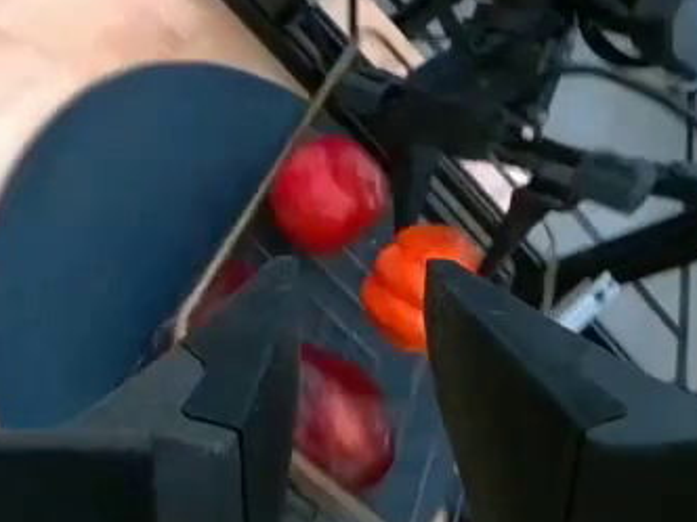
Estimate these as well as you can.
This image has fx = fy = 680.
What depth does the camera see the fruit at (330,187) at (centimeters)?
45.7 cm, roughly.

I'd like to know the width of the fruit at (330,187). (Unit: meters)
About 0.080 m, judging by the image.

